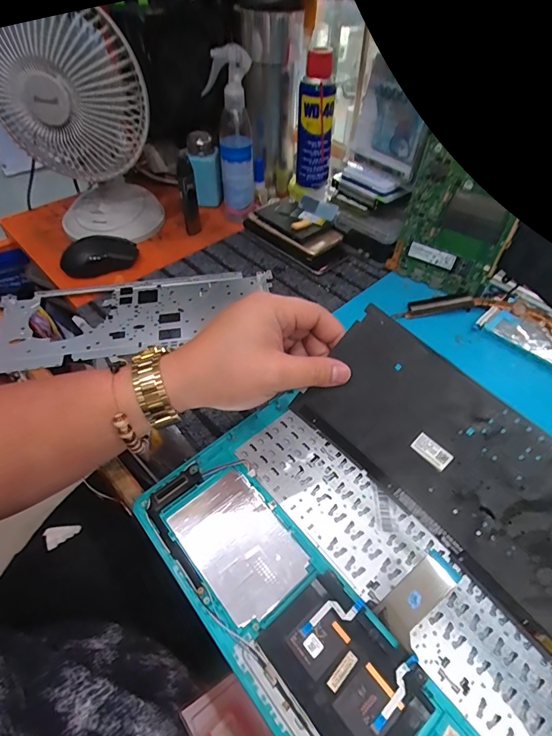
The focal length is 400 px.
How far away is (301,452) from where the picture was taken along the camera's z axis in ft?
1.220

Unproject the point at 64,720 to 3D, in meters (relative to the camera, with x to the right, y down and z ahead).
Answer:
(-0.134, 0.224, 0.251)

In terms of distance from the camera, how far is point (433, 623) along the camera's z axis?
11.25 inches

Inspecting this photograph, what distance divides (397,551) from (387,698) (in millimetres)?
94

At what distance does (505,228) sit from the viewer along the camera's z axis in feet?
1.521

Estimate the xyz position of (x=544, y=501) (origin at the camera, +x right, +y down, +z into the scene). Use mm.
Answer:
(179, 89, 263)

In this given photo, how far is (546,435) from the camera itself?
272 millimetres

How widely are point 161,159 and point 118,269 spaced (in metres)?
0.328

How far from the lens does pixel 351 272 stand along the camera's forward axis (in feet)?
1.863

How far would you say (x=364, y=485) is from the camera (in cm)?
35.3

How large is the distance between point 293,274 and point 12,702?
0.494 meters

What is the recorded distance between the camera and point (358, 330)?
311 millimetres

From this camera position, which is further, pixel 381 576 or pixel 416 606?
pixel 381 576

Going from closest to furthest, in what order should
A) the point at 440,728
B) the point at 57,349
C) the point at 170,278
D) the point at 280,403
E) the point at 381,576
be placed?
the point at 440,728, the point at 381,576, the point at 280,403, the point at 57,349, the point at 170,278

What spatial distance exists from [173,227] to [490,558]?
0.622 m

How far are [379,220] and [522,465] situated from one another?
15.37 inches

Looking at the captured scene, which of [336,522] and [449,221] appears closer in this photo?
[336,522]

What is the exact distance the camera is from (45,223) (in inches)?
26.26

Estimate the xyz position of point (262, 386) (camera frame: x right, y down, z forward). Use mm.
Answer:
(-10, 13, 283)

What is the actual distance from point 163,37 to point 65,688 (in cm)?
80.9

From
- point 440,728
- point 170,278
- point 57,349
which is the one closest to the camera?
point 440,728

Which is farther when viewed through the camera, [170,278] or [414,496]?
[170,278]

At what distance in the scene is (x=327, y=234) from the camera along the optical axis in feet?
1.892
